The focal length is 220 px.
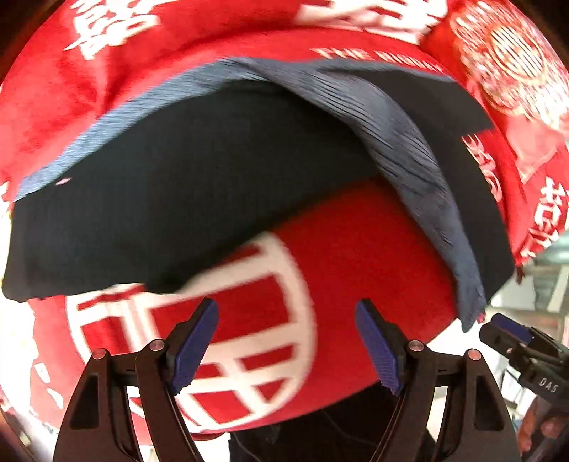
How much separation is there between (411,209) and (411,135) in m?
0.063

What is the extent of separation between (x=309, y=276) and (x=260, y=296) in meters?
0.039

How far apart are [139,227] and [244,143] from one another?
0.373 ft

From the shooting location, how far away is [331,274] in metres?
0.162

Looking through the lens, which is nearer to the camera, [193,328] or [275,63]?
[193,328]

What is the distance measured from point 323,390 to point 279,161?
19.5cm

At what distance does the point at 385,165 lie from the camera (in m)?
0.157

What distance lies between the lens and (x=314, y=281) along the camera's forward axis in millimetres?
160

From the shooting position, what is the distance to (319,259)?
6.40 inches

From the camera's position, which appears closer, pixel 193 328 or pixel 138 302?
pixel 193 328

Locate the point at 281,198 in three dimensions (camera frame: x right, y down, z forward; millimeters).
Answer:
(-4, -33, 164)

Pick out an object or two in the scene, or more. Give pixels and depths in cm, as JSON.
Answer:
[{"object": "round emblem", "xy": [248, 320], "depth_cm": 15.3}, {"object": "red blanket", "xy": [355, 255], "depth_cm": 16.6}, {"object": "grey-blue ribbed waistband", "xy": [409, 149], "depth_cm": 14.2}]

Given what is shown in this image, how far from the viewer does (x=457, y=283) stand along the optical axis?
167 millimetres

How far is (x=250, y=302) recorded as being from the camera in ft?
0.507

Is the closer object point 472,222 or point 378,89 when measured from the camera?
point 378,89

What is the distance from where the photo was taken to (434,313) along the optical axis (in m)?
0.165

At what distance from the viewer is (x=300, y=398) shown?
153 mm

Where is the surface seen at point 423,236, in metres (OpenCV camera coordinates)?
(0.126, -0.005, 0.173)
